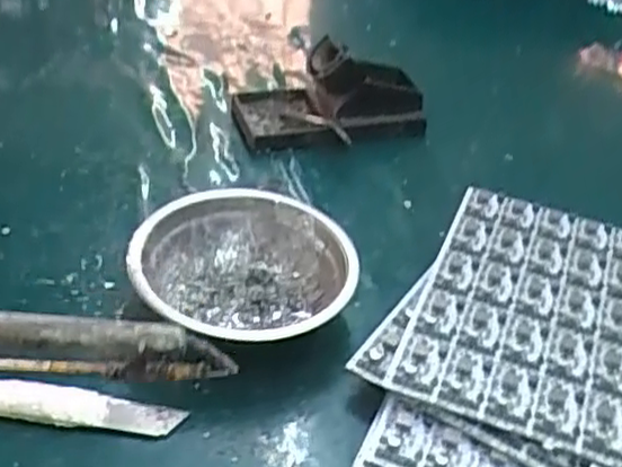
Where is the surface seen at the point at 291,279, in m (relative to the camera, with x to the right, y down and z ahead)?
(-0.012, 0.028, 0.492)

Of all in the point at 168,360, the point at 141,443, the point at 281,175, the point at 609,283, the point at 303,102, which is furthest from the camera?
the point at 303,102

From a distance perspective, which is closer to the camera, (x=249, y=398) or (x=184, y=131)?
(x=249, y=398)

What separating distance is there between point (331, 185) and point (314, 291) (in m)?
0.11

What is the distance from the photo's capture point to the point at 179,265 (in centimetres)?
47.5

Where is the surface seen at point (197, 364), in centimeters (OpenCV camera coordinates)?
(-4.3, 5.0, 30.0)

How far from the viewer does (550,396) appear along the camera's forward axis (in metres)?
0.40

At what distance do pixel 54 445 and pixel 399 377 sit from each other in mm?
175

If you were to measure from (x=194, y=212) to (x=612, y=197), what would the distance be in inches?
13.83

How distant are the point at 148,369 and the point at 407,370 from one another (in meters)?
0.16

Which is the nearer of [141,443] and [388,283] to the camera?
[141,443]

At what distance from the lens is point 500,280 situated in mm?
471

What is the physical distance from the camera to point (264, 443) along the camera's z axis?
40.3 cm

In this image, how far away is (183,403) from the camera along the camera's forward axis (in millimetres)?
416

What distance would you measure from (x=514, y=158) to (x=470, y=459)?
30.7cm

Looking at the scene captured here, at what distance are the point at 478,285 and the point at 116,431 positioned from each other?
21.8 cm

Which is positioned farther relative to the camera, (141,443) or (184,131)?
(184,131)

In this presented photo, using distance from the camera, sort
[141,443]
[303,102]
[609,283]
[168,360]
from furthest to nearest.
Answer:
[303,102] → [609,283] → [141,443] → [168,360]

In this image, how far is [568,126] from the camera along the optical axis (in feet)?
2.08

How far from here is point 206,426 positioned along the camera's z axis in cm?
40.5

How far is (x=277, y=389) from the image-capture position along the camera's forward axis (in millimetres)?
432

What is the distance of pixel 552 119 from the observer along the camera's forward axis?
63.5cm

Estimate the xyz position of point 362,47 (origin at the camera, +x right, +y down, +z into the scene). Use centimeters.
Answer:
(5.2, -18.7, 79.7)
